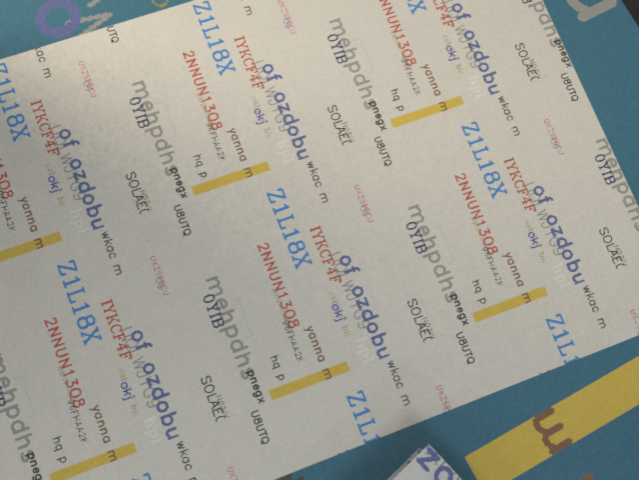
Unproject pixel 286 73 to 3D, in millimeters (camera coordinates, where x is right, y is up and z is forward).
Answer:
(-15, 74, 502)

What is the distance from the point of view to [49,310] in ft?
1.523

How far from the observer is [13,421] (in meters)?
0.451

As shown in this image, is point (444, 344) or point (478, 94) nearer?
point (444, 344)

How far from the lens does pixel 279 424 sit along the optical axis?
18.21 inches

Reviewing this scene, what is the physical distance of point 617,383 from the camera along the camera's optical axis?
483mm

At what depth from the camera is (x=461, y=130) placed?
0.504 metres

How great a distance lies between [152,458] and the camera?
45.4cm

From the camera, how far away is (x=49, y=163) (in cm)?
48.0

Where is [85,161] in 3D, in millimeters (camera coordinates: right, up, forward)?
(-100, 34, 482)

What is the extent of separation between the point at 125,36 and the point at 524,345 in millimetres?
221

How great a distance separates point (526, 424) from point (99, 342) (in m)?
0.182

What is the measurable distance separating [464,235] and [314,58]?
10.4cm

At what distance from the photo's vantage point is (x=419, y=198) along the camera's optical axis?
0.494 metres

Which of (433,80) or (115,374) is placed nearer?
(115,374)

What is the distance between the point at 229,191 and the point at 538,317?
0.473ft

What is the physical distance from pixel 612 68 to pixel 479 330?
0.141 m

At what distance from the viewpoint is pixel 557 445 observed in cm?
47.3

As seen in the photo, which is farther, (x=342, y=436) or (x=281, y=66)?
(x=281, y=66)

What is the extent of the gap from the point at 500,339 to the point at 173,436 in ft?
0.473

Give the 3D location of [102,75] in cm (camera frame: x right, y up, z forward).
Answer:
(-9.5, 7.2, 49.2)
